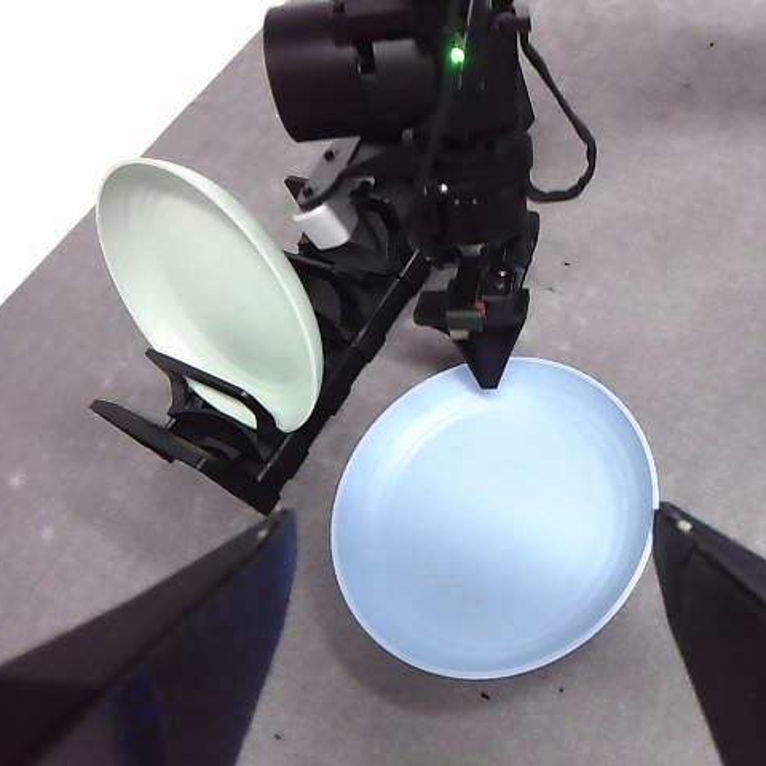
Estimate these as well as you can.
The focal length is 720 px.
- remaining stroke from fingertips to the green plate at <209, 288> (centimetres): 37
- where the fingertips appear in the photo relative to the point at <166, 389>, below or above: below
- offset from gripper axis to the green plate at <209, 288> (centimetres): left 18, down 4
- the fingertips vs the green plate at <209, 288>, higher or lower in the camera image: lower
